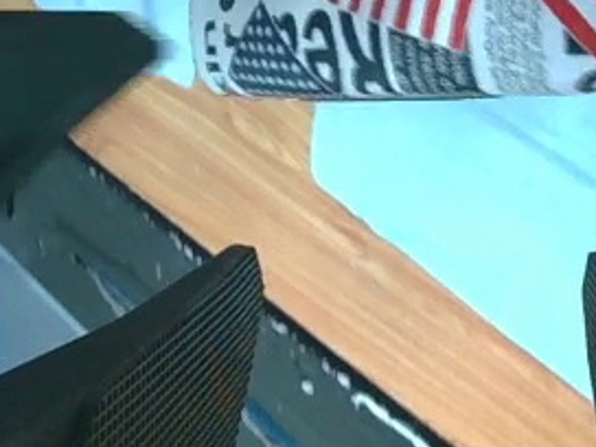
(1) How much farther from the camera is pixel (432, 152) than pixel (301, 5)?
Solution: 5.6 cm
(2) I need the actual distance from pixel (42, 410) to pixel (47, 222), not the on-screen one.
Solution: 47.0 cm
(3) Compare the depth of pixel (47, 222) and pixel (42, 410). Which is farther?
Solution: pixel (47, 222)
(4) Need the farther of pixel (318, 5) and pixel (498, 261) from the camera.
Solution: pixel (498, 261)
(5) Give me the depth of pixel (222, 257).
Solution: 14.0 cm
